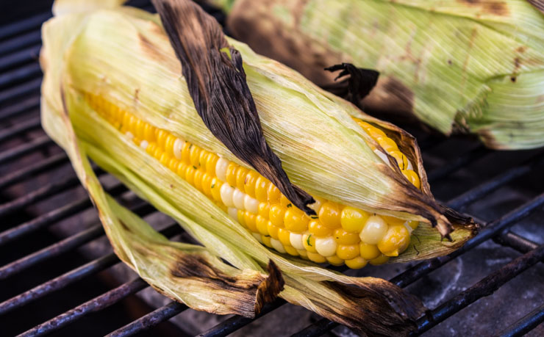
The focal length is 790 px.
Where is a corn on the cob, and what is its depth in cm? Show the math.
Position in the image: (270, 204)
Endpoints: (84, 95), (405, 248)
Size in the image = sqrt((405 - 84)^2 + (248 - 95)^2) = 356 px
True size ≈ 14.5 cm
Distance from the camera = focal length * true size / size in the image = 790 * 14.5 / 356 = 32.2 cm
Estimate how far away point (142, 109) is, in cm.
36.9
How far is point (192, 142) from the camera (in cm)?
34.9
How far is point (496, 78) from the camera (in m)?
0.38
